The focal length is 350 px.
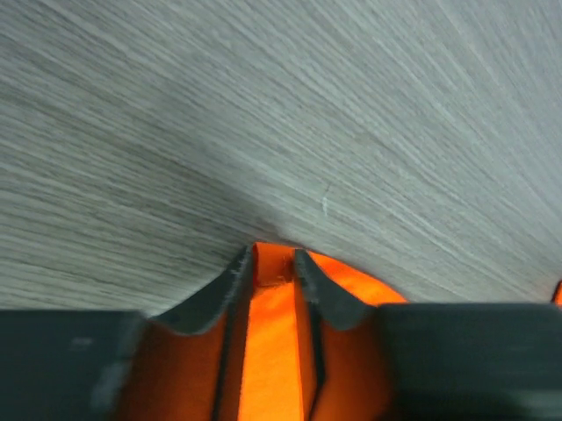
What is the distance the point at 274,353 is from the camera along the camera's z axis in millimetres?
173

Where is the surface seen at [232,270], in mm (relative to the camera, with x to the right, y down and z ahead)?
(-16, 19, 112)

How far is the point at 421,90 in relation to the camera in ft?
0.583

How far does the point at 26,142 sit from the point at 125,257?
0.049 m

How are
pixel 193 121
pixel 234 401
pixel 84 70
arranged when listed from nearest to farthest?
pixel 234 401 → pixel 84 70 → pixel 193 121

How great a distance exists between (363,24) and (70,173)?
0.132m

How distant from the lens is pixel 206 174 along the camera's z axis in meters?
0.134

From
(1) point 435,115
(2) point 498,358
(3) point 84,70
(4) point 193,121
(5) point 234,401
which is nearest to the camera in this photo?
(2) point 498,358

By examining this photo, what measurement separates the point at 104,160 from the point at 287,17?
0.086 m

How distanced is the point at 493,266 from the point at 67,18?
30.2 centimetres

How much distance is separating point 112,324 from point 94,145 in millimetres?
97

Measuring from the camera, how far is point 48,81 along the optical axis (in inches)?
4.00

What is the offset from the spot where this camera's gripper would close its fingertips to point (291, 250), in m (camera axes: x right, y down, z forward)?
(0.008, -0.001, 0.008)

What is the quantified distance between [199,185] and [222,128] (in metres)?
0.024

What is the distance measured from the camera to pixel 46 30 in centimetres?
9.8

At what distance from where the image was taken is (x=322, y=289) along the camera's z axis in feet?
0.310

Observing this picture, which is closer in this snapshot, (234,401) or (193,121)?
(234,401)

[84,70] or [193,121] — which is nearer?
[84,70]

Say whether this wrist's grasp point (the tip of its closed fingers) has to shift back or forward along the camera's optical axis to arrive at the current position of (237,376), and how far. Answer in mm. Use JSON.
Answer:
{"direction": "back", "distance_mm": 58}

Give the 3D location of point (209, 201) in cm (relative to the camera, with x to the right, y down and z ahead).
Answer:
(-2.9, -0.4, 13.7)

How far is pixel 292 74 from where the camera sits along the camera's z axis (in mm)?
140

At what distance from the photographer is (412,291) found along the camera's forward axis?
22.3 cm

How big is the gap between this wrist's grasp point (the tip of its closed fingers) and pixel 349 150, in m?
0.062

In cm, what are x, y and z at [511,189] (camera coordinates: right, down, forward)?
(16.8, -1.7, 25.0)

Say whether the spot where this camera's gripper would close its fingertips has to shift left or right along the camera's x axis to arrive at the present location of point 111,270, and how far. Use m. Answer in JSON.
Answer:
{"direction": "left", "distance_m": 0.059}

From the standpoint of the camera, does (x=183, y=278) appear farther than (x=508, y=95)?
No

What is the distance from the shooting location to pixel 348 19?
14.5cm
